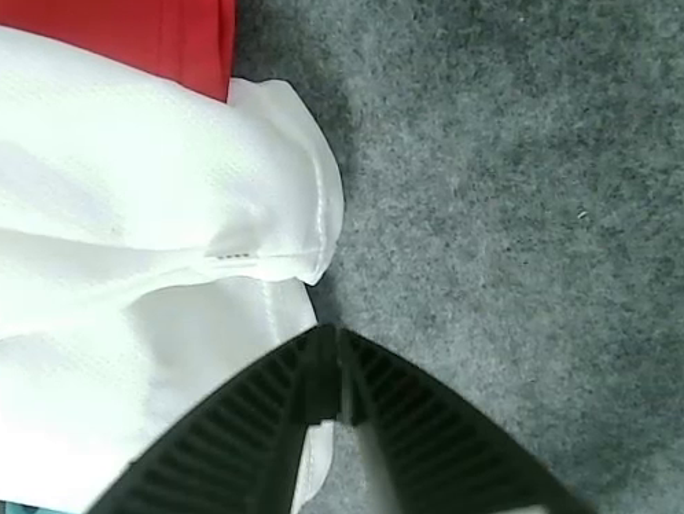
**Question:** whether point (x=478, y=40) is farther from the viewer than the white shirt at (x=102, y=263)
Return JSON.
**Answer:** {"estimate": true}

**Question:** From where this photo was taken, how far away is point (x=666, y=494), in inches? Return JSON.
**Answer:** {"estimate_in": 9.7}

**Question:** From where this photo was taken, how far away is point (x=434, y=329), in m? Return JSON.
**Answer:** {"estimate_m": 0.237}

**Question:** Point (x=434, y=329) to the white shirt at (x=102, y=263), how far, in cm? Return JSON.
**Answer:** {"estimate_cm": 12.8}

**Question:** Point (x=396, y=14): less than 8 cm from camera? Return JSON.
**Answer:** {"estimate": false}

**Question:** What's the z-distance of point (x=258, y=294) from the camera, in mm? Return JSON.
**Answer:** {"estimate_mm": 202}

